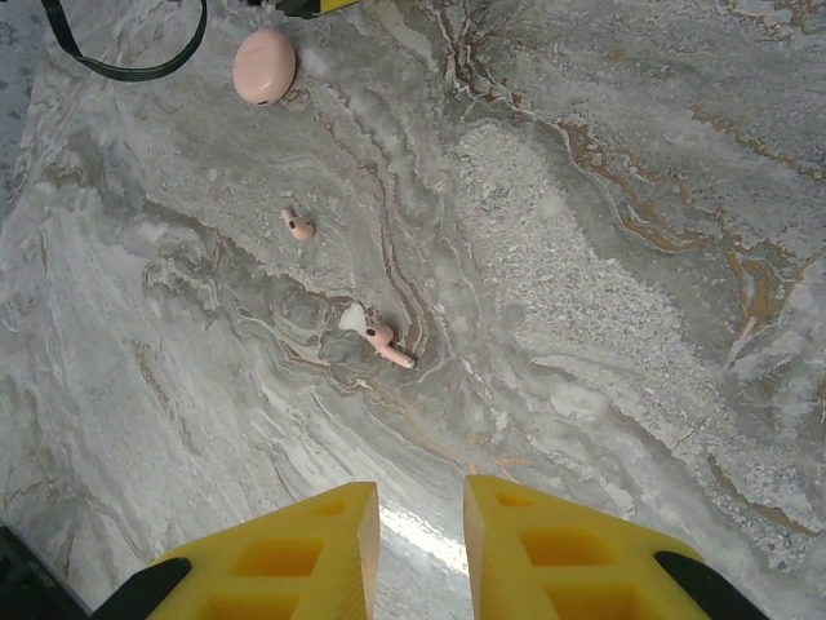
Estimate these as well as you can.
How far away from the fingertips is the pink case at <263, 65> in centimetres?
Approx. 32.4 cm
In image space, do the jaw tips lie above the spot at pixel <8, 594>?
Yes
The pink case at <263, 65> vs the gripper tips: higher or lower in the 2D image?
Higher
